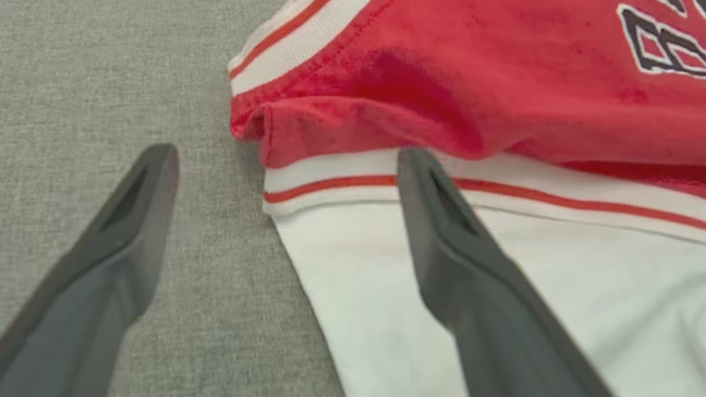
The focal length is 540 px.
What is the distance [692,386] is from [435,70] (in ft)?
0.355

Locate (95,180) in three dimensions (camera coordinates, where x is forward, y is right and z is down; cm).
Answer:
(16.9, -8.6, -0.5)

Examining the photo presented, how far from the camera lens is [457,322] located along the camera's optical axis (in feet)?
0.273

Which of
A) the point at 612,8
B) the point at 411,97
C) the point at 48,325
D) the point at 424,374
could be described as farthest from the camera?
the point at 612,8

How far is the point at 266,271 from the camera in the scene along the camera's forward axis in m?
0.164

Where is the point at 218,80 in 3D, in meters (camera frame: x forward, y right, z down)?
(0.206, -0.054, -0.048)

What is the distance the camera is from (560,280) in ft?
0.541

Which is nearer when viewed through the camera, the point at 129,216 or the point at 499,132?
the point at 129,216

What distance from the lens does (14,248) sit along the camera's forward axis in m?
0.151

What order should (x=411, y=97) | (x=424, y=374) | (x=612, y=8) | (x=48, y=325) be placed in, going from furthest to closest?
1. (x=612, y=8)
2. (x=411, y=97)
3. (x=424, y=374)
4. (x=48, y=325)

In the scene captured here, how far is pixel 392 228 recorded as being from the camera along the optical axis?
17.5 cm

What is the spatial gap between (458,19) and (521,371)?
4.94 inches

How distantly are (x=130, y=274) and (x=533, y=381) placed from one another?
55 millimetres

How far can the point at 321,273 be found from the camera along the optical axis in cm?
16.2

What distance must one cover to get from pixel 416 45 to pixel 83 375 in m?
0.128

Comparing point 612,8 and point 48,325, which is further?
point 612,8

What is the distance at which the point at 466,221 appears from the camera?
0.293 feet

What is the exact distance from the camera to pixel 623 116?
17.5cm

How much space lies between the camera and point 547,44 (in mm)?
175

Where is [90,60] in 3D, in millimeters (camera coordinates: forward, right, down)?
(201, -108, -56)

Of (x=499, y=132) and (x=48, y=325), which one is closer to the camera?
(x=48, y=325)

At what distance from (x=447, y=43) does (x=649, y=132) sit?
0.070 m
